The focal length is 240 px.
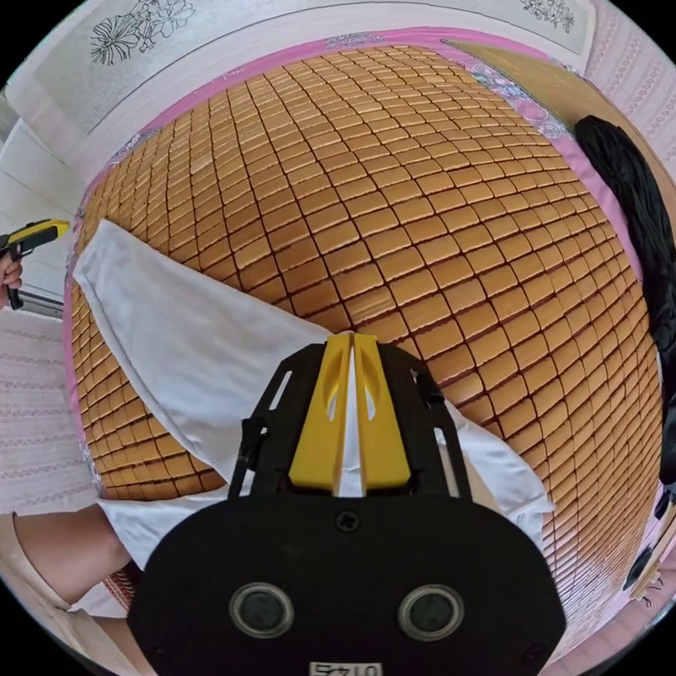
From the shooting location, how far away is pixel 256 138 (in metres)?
0.24

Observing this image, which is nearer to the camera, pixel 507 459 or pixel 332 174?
pixel 507 459

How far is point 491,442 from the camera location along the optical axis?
0.16m

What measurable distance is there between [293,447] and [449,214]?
0.769 ft

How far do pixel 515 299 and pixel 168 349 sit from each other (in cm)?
34.3

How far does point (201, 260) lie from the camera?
224mm

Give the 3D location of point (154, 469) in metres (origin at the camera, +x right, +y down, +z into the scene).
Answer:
(-0.214, 0.152, 0.200)

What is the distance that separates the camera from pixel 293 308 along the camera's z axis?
20.3 cm

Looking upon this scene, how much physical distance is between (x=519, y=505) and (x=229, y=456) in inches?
10.79

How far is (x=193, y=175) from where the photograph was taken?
250 mm

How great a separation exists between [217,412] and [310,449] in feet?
0.55

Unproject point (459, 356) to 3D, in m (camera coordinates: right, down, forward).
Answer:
(0.100, 0.016, 0.178)

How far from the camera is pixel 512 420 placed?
163 millimetres

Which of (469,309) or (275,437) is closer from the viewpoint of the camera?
(275,437)

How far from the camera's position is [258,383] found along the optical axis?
0.19 meters

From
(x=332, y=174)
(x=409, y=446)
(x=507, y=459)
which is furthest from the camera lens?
(x=332, y=174)

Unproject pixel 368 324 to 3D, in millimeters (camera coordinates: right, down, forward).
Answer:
(25, -11, 192)

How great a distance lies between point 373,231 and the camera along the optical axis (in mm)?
202

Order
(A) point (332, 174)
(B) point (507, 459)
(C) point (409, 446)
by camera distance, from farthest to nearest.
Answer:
(A) point (332, 174) > (B) point (507, 459) > (C) point (409, 446)

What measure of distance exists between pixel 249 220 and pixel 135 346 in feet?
0.64

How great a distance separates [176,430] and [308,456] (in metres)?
0.22

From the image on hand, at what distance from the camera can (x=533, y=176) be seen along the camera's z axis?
7.44 inches

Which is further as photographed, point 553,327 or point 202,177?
point 202,177
